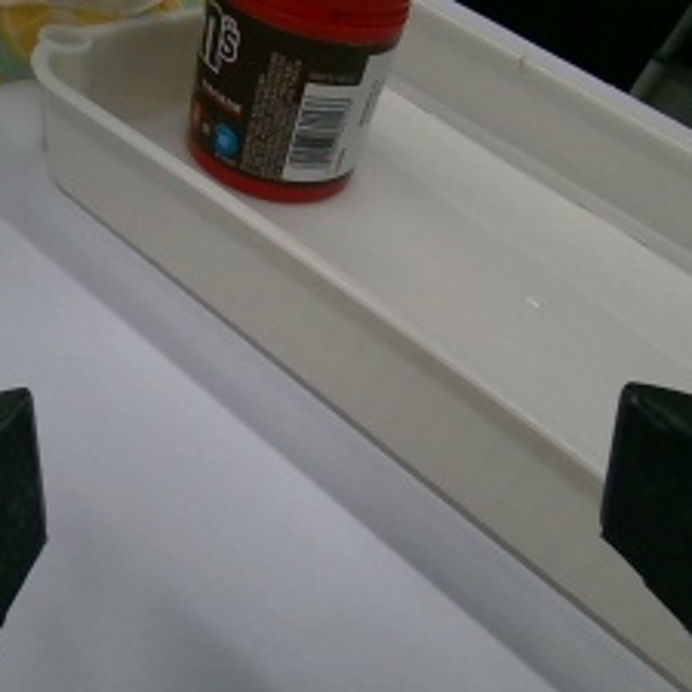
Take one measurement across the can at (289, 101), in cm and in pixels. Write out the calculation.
Actual size ≈ 6.3 cm
Opposite edges: (192, 101), (376, 101)
Apparent size = 376 - 192 = 184 px
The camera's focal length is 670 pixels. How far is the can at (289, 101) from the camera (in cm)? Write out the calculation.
Distance = focal length * actual size / apparent size = 670 * 6.3 / 184 = 22.9 cm
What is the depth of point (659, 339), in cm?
24.4
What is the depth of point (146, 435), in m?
0.167
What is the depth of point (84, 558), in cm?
14.3
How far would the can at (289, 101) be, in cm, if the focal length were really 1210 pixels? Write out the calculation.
Distance = focal length * actual size / apparent size = 1210 * 6.3 / 184 = 41.4 cm
